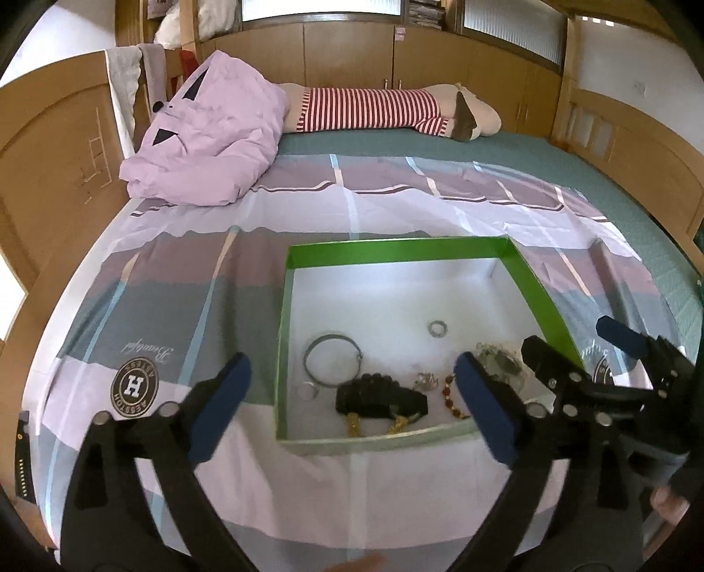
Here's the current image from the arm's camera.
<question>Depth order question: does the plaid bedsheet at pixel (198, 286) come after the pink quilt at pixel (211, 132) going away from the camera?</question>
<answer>Nope</answer>
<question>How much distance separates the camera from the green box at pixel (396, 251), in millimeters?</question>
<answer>299</answer>
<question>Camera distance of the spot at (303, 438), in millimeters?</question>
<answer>208</answer>
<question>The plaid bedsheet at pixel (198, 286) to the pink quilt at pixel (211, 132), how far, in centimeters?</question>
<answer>36.6</answer>
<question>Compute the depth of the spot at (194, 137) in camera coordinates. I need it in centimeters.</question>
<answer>45.9</answer>
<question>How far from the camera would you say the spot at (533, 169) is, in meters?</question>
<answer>0.703</answer>
